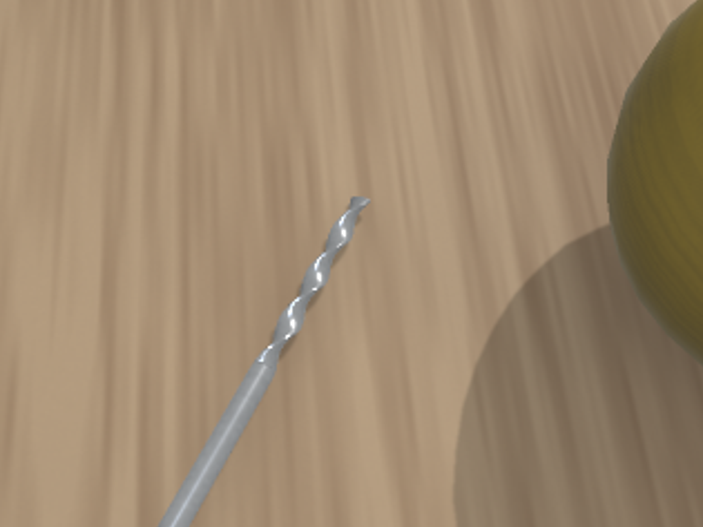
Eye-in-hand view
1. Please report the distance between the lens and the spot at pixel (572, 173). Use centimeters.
17.7 cm.
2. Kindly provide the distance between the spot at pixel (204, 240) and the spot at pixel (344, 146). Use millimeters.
31 mm.
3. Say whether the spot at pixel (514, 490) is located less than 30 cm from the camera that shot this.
Yes.
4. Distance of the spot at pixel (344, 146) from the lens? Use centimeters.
17.1 cm.
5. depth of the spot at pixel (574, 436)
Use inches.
5.9 in.
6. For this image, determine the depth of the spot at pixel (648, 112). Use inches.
5.3 in.
